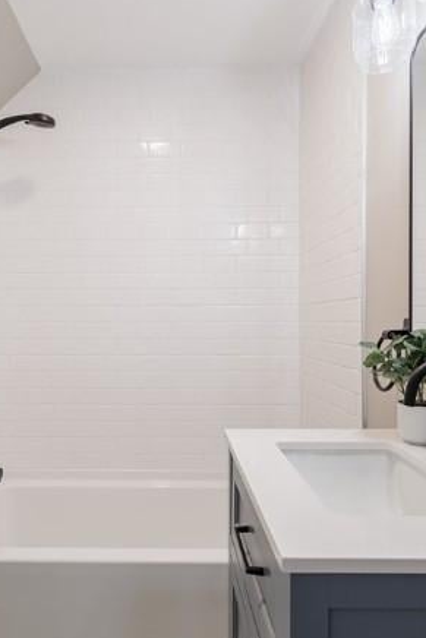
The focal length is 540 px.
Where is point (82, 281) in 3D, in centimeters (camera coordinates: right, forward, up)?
(-65, 265, 19)

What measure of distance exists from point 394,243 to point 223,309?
3.84 feet

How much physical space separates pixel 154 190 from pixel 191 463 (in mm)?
1359

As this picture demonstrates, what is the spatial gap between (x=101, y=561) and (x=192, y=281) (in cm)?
137

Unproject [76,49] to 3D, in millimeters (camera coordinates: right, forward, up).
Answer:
(-632, 2462, 1247)

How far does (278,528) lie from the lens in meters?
0.70

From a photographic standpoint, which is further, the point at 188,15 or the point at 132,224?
the point at 132,224

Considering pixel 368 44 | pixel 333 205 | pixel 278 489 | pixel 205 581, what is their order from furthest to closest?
pixel 333 205
pixel 205 581
pixel 368 44
pixel 278 489

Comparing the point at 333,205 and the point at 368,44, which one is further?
the point at 333,205

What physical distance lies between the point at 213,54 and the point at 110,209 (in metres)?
0.87

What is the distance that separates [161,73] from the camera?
2.67m

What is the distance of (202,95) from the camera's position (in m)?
2.69

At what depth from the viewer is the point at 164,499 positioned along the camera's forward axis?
2536 mm

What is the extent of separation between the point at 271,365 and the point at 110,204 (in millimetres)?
1131

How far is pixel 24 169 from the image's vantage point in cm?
263

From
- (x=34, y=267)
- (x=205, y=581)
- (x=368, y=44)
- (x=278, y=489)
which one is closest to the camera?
(x=278, y=489)

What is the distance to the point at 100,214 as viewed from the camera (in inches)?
105

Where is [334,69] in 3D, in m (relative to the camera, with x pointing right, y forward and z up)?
(0.47, 2.18, 0.98)

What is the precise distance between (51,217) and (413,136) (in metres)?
1.76

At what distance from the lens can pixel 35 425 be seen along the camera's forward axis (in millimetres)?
2617

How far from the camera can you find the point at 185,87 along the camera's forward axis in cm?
268

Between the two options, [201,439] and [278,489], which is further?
[201,439]

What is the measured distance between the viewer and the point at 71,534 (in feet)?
8.19
